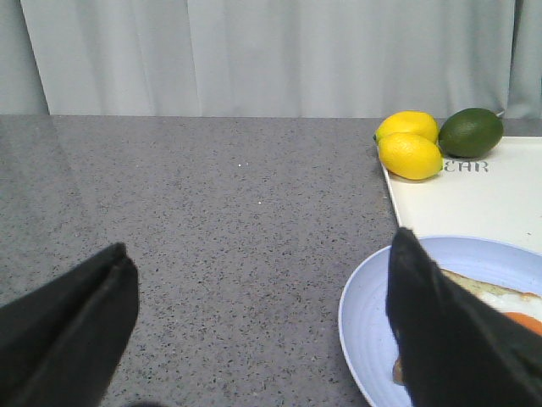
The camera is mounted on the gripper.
Along the camera's viewing axis, point (x=483, y=279) is 0.380 meters out.
Measured from the camera, point (x=386, y=240) is 0.445 meters away.
Depth comparison of point (x=230, y=280) and point (x=267, y=231): the farther is point (x=267, y=231).
The picture puts point (x=207, y=274) at a depth of 0.408 meters.
In this photo, of point (x=514, y=224) and point (x=506, y=387), the more distant one is point (x=514, y=224).
Taking depth into account, point (x=386, y=240) and point (x=230, y=280) are 0.171 meters apart.
